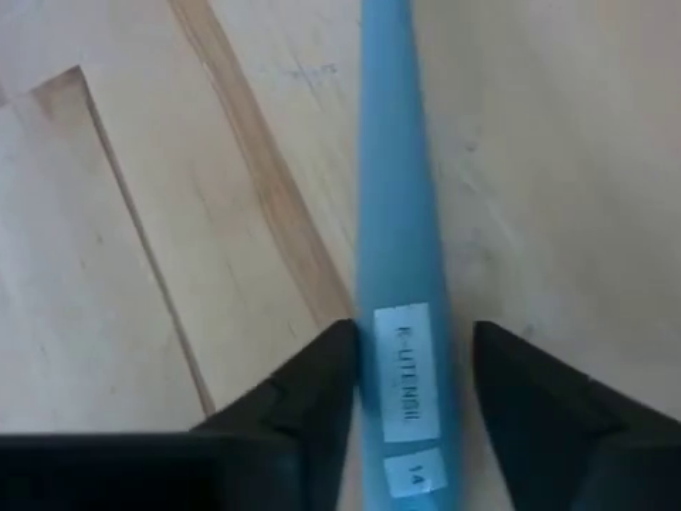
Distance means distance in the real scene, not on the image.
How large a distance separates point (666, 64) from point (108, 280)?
0.147 metres

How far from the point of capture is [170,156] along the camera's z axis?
0.125 meters

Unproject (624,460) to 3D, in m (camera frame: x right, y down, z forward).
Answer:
(0.033, 0.024, 0.050)

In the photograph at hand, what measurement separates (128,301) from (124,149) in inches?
1.62

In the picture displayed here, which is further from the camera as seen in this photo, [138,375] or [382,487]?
[138,375]

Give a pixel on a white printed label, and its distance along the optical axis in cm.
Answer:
(402, 372), 9.2 cm

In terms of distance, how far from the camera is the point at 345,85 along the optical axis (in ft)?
0.386

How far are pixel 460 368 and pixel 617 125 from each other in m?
0.067

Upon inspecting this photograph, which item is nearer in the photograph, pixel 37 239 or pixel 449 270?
pixel 449 270

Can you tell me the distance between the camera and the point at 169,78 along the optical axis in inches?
5.06

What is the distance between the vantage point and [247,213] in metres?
0.118

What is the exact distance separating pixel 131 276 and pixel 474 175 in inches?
3.55

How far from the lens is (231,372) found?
11.3cm

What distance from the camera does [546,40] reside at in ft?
0.357

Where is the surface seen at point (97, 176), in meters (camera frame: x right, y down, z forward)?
(-0.065, -0.021, 0.129)

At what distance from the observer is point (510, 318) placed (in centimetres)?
10.1

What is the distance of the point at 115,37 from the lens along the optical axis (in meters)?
0.134
